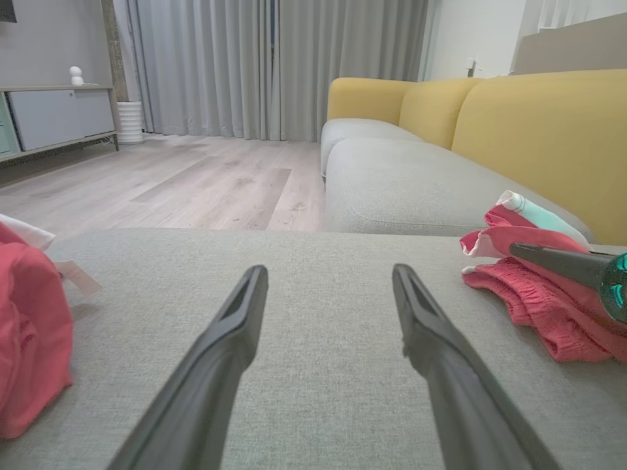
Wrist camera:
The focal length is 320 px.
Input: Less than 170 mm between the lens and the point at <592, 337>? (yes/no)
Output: No.
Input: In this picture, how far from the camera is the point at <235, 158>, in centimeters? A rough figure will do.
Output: 263 cm.
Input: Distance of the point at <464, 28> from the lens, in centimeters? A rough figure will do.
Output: 226 cm.
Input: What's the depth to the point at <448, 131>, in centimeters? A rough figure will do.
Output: 163 cm.
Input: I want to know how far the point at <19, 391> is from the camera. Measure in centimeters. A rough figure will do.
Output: 18 cm.
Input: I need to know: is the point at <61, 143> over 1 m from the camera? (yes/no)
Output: Yes.
